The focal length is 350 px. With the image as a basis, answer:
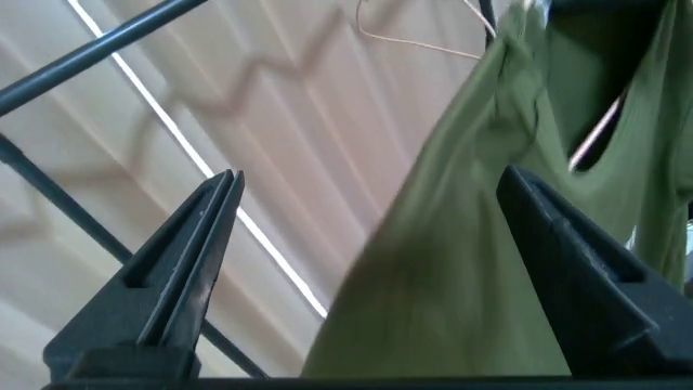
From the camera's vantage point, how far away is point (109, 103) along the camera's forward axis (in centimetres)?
53.3

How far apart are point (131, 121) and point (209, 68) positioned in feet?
0.512

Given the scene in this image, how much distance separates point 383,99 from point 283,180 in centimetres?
28.1

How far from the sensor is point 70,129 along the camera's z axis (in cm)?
54.9

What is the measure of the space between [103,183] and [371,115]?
52.8cm

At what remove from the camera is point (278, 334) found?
0.936m

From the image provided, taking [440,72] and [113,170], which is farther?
[440,72]

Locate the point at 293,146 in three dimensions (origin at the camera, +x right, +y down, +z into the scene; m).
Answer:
(-0.100, -0.098, 0.726)

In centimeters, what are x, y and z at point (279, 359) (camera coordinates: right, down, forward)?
(-16.9, 44.4, 94.7)

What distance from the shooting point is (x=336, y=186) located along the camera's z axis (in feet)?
2.665

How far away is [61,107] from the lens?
20.95 inches

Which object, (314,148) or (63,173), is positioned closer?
(63,173)

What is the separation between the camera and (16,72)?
1.615 feet

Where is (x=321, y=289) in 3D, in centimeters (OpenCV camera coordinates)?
(-5.4, 23.9, 88.5)

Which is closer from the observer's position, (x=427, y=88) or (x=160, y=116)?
(x=160, y=116)

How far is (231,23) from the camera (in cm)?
57.9

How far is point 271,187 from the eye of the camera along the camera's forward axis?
0.736 meters

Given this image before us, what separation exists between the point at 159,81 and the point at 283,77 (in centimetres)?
21.1

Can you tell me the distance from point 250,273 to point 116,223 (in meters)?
0.280

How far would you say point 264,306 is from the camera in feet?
2.814

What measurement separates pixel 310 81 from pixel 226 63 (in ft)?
0.514
